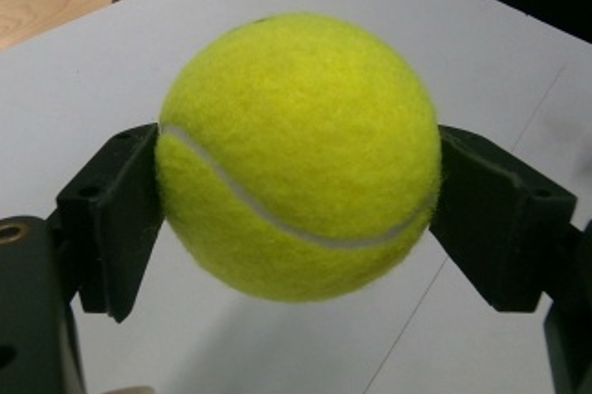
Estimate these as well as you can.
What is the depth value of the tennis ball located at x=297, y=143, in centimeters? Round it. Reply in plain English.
Relative to the camera, the tennis ball located at x=297, y=143 sits at a depth of 8 cm.
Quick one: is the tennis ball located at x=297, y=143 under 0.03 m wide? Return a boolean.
false
